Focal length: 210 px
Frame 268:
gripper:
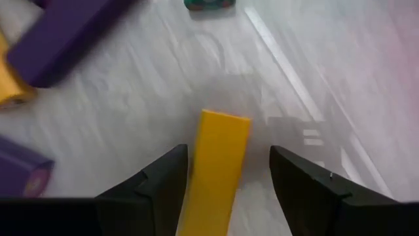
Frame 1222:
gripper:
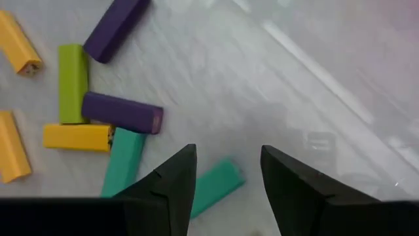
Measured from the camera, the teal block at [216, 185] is 170 millimeters away.
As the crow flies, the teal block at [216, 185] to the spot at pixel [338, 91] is 118 millimeters.
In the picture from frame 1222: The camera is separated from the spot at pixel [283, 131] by 169 millimeters.
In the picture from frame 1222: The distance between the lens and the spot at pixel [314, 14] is 164 millimeters.
